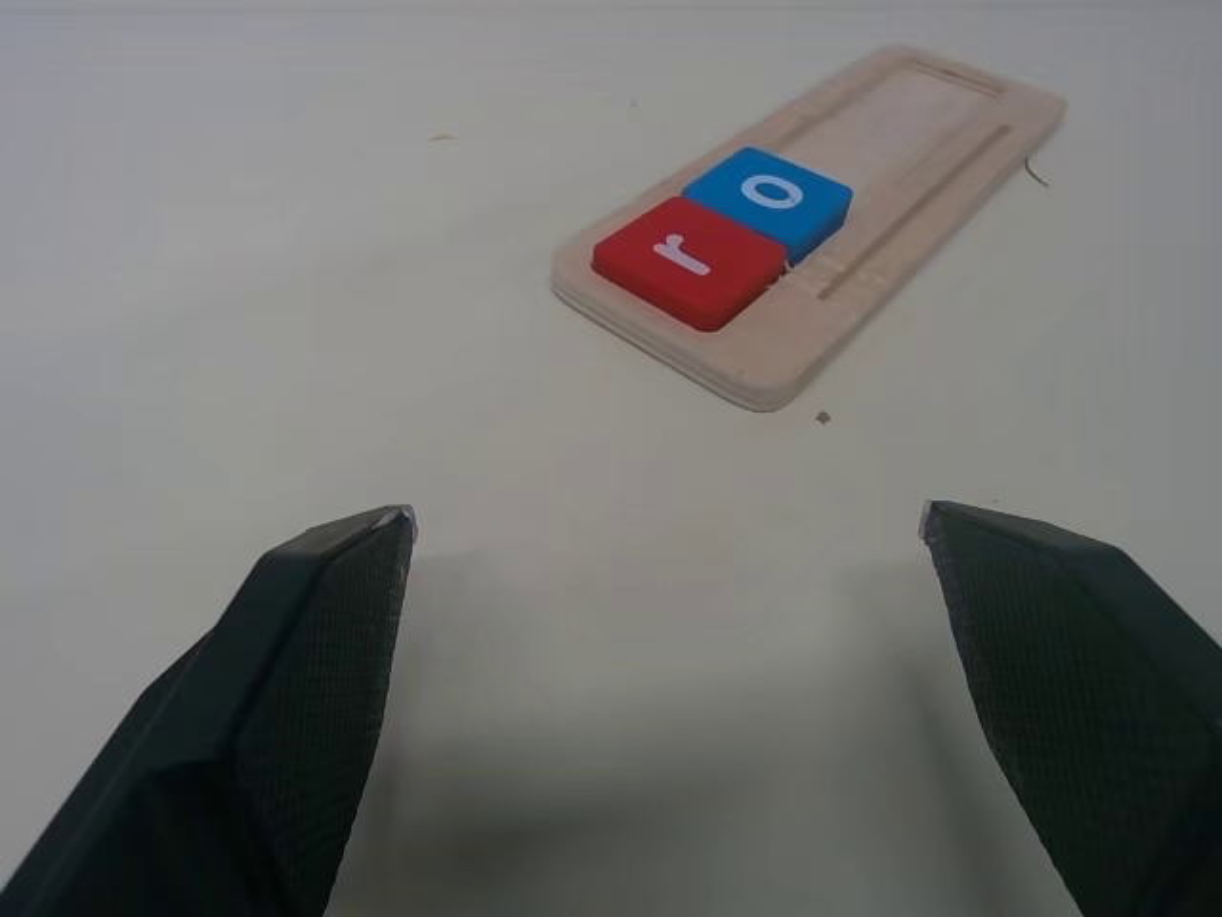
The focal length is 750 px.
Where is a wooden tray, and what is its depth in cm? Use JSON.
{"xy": [923, 132], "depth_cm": 20.5}
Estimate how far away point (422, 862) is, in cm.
8.9
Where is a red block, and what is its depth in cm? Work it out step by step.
Pixel: (694, 262)
Edge pixels: (623, 228), (756, 295)
Size in pixels = √((756 - 623)² + (295 - 228)²) = 149 px
True size ≈ 3.1 cm
Depth = focal length × true size / size in pixels = 750 × 3.1 / 149 = 15.6 cm
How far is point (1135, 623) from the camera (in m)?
0.066
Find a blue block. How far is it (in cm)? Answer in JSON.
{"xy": [787, 201], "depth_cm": 16.5}
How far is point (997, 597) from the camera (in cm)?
8.5
